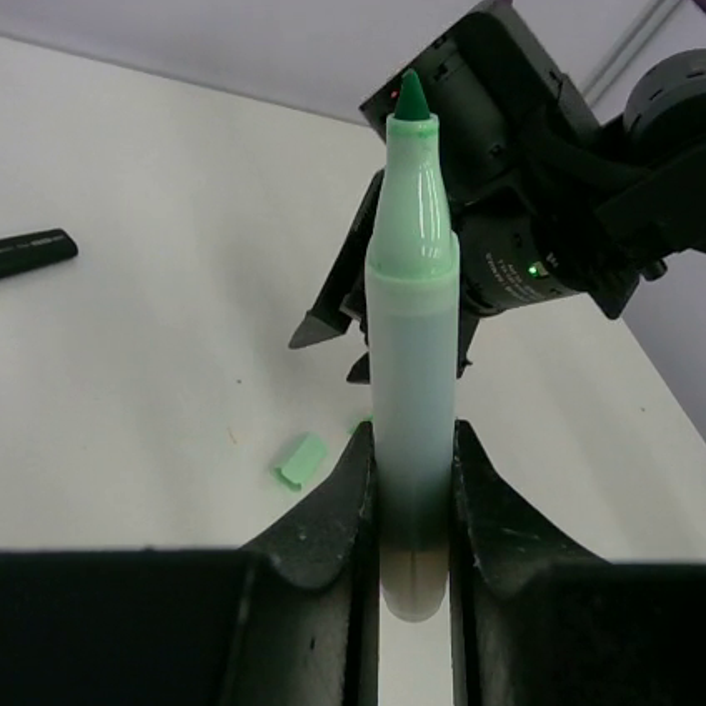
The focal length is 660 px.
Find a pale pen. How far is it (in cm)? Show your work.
Location: (413, 352)
Opposite edges: (368, 347), (457, 347)
Apparent span = 457 − 368 = 89 px
Real span ≈ 1.4 cm
Depth = focal length × real span / apparent span = 660 × 1.4 / 89 = 10.4 cm
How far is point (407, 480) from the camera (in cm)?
11.2
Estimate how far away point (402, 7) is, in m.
0.715
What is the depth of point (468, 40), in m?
0.235
